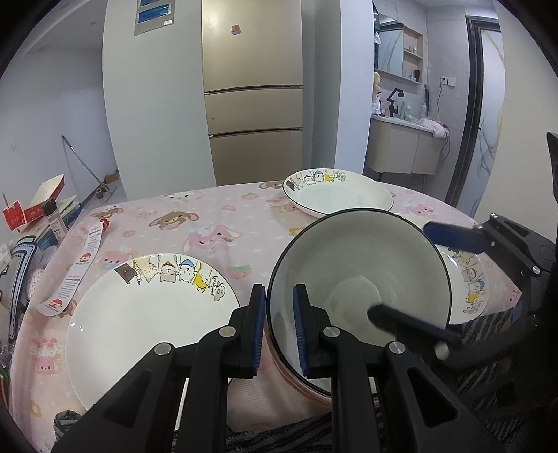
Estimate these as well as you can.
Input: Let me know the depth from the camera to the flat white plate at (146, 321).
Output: 7.5 inches
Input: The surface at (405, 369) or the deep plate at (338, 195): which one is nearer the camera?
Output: the surface at (405, 369)
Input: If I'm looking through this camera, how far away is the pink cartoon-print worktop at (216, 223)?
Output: 13.3 inches
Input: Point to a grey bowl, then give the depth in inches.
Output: (359, 275), 5.6 inches
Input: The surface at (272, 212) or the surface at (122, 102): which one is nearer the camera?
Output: the surface at (272, 212)
